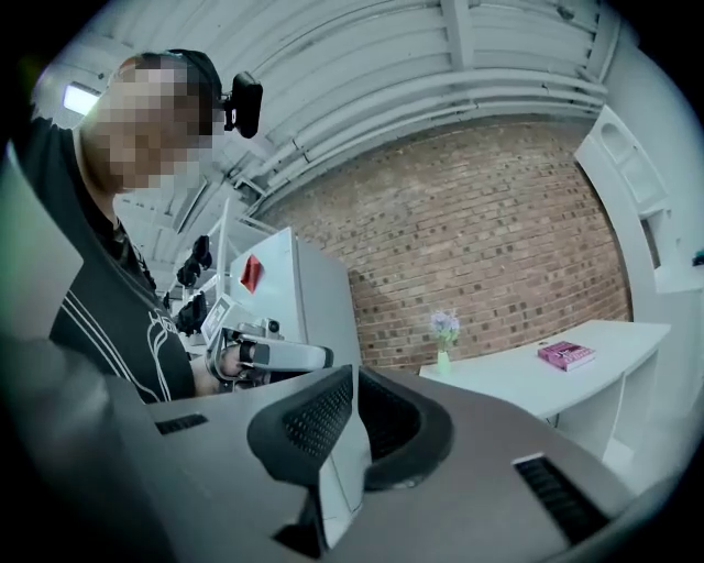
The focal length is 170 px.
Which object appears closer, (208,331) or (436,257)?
(208,331)

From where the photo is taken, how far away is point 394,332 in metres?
1.098

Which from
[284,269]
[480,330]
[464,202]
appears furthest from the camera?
[464,202]

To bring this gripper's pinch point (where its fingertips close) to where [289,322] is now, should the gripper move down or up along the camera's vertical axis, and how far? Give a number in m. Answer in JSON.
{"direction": "down", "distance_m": 0.115}

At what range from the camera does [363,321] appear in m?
1.202

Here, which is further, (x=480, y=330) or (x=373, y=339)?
(x=373, y=339)

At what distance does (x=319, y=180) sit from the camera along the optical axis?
160.5 centimetres

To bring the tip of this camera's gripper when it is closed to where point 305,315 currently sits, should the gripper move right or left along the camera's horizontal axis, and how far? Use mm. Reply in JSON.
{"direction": "left", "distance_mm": 194}

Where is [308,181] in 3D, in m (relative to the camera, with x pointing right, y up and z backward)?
(-0.497, 1.125, -1.677)

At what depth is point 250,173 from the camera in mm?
1420

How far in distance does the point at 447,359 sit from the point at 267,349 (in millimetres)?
870

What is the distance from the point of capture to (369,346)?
1.156 m

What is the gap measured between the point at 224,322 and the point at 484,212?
1428 mm

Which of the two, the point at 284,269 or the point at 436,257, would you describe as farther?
the point at 436,257

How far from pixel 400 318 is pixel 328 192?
4.395ft

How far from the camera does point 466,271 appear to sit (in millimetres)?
954

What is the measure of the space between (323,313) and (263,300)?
0.300 m

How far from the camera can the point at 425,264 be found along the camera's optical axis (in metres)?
1.075

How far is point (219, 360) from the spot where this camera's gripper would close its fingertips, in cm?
16.2

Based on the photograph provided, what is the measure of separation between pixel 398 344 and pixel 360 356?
0.281 meters

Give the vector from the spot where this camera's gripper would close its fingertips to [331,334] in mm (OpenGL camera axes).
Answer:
(-102, -225, -730)

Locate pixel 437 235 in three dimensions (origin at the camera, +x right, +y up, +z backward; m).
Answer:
(0.588, 0.318, -1.061)

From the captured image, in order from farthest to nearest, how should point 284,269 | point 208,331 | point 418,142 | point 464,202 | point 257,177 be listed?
point 257,177 > point 418,142 > point 464,202 > point 284,269 > point 208,331

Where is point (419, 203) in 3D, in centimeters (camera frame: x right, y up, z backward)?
(50.6, 58.7, -113.9)

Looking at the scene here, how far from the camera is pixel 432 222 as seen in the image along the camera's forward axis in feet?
3.554

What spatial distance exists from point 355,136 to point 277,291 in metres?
1.480

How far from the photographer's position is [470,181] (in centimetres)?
99.1
